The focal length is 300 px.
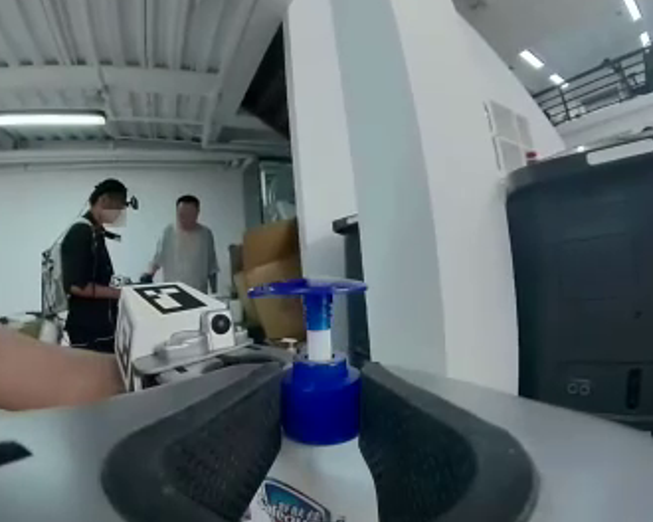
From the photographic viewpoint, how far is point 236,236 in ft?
12.364

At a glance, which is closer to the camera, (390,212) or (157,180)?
(390,212)

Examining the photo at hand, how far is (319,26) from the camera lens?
142.1 centimetres

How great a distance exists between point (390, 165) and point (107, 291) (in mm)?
1619

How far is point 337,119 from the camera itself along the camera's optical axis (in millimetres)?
1450

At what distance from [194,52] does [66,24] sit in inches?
40.84

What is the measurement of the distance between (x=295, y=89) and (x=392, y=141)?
1161mm

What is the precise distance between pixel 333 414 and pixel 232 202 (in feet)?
12.912

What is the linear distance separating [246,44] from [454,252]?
6.791ft

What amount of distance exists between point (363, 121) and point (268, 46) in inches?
68.73

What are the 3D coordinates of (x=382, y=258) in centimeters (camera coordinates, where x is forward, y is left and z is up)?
(57.8, -11.0, 0.5)

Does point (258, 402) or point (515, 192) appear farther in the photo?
point (515, 192)

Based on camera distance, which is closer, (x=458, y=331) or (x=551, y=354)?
(x=458, y=331)

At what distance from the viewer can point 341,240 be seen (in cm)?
145.4

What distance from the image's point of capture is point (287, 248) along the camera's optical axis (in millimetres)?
1571

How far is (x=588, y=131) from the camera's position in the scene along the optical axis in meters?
3.433

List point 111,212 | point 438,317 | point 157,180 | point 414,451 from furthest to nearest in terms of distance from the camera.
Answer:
point 157,180 → point 111,212 → point 438,317 → point 414,451

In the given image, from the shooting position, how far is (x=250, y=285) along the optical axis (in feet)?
4.981

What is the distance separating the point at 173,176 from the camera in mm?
3421

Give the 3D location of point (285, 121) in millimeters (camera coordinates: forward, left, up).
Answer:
(2780, 411, 1400)

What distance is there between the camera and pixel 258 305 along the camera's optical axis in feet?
5.017

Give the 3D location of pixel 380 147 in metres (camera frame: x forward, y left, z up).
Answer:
(0.541, -0.106, 0.217)

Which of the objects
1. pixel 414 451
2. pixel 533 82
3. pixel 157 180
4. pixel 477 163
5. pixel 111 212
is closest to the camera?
pixel 414 451
